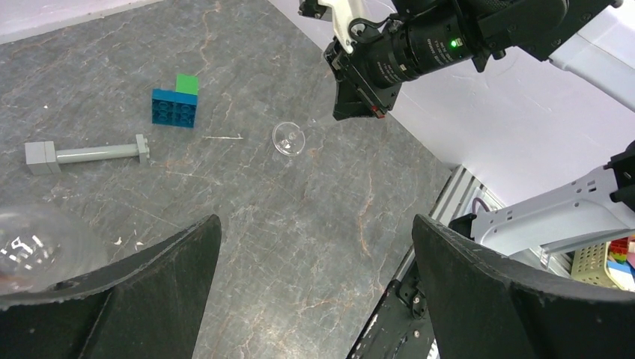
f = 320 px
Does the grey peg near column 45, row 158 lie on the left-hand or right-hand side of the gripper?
Left.
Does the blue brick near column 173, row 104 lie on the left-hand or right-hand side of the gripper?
Left.
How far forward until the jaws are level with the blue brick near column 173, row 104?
32.4 cm.
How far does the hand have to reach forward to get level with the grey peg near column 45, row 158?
20.3 cm.
